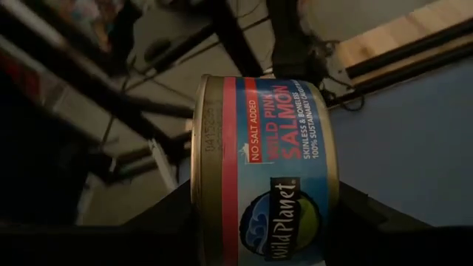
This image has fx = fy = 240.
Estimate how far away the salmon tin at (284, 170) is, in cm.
7.6
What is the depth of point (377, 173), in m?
0.405
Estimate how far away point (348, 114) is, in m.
0.490
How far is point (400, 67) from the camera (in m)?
0.481
